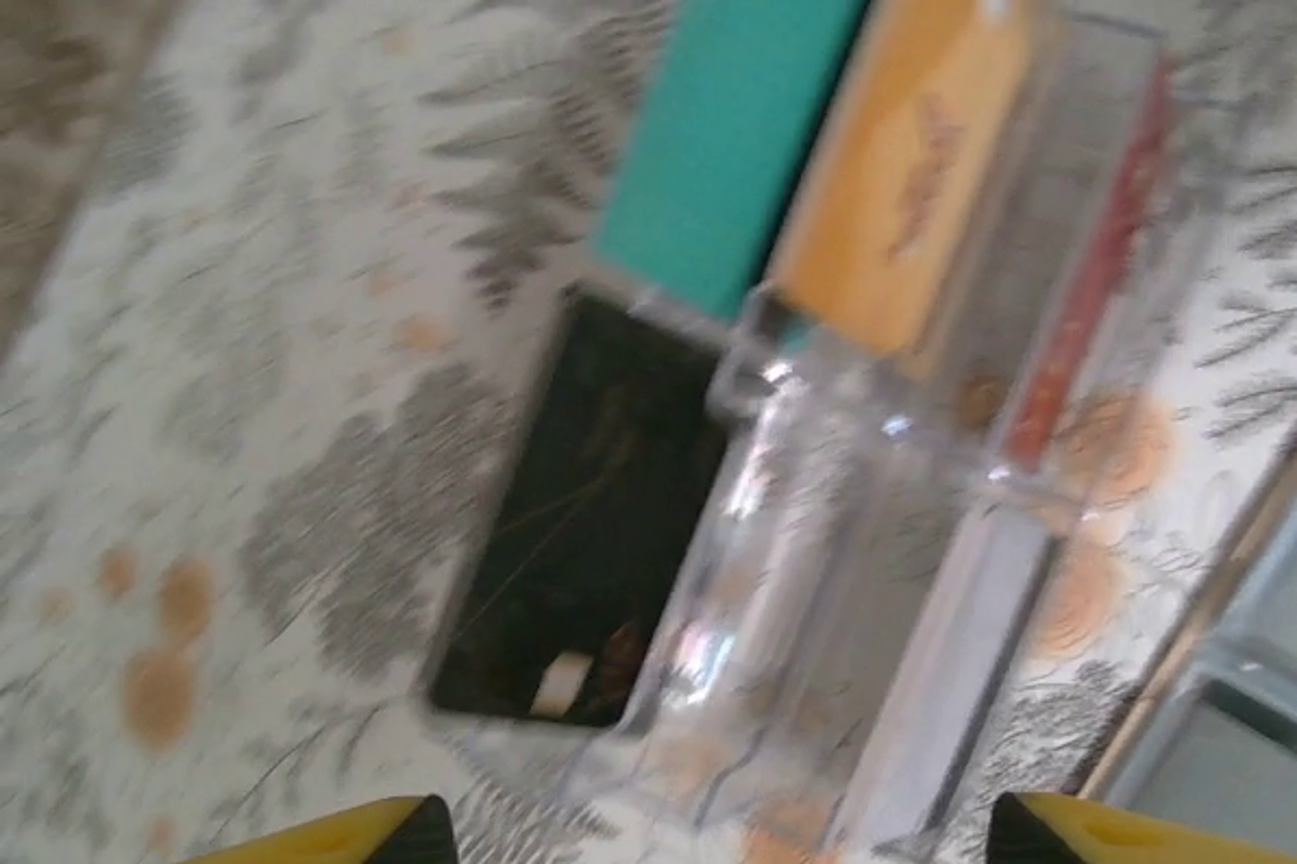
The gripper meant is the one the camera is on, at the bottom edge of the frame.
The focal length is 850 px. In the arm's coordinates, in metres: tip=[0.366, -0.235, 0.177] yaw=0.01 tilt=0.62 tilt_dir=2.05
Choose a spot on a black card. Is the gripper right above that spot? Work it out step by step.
Black card: at (612, 479)
Going straight down, the gripper lands at: (889, 688)
Gap right in the picture ≈ -0.040 m
Gap up in the picture ≈ 0.050 m
Picture right, in the arm's axes = (cos(yaw), sin(yaw)) = (cos(0.01), sin(0.01)) = (1.000, 0.010)
Picture up, in the arm's axes = (-sin(yaw), cos(yaw)) = (-0.010, 1.000)
Move = gap right × picture right + gap up × picture up = -0.040 × (1.000, 0.010) + 0.050 × (-0.010, 1.000) = (-0.041, 0.050) m
New position = tip + move = (0.366, -0.235) + (-0.041, 0.050) = (0.325, -0.185) m
Distance to move = √((-0.041)² + 0.050²) = 0.065 m
Lined up (within 0.02 m)? 0.065 ≥ 0.02, so no
